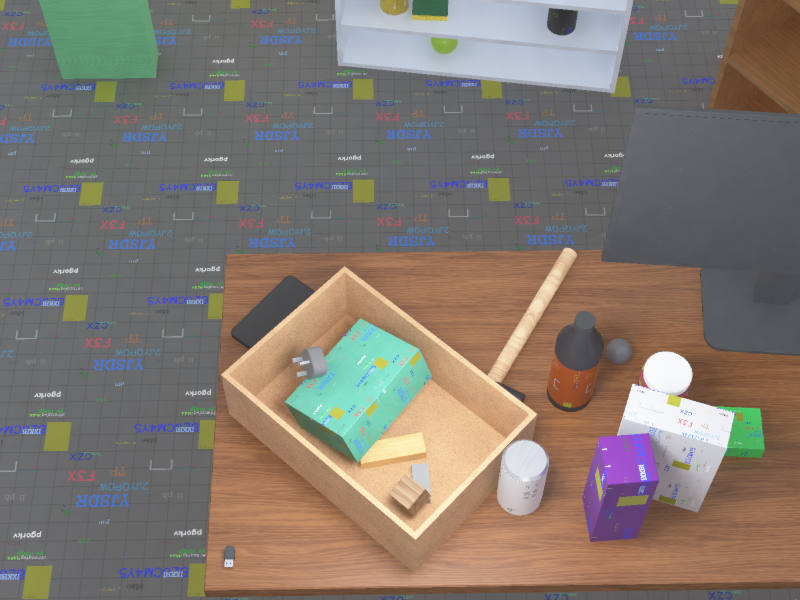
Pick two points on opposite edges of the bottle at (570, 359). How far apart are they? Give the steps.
Physical span ≈ 6.6 cm
Opposite edges: (553, 355), (598, 366)
Apparent span = √((598 − 553)² + (366 − 355)²) = 46 px
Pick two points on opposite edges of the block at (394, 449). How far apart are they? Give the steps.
Physical span ≈ 9.1 cm
Opposite edges: (364, 455), (424, 444)
Apparent span = √((424 − 364)² + (455 − 444)²) = 61 px
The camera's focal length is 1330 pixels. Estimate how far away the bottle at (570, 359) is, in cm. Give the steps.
Depth = focal length × physical span ÷ apparent span = 1330 × 6.6 ÷ 46 = 190.8 cm
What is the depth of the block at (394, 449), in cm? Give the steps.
Depth = focal length × physical span ÷ apparent span = 1330 × 9.1 ÷ 61 = 198.4 cm
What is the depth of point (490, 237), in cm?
324.1
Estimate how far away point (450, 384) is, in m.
2.028
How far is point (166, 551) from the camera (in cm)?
279.0
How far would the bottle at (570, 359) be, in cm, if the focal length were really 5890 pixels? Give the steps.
Depth = focal length × physical span ÷ apparent span = 5890 × 6.6 ÷ 46 = 845.1 cm
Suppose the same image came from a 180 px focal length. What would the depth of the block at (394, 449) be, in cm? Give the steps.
Depth = focal length × physical span ÷ apparent span = 180 × 9.1 ÷ 61 = 26.9 cm
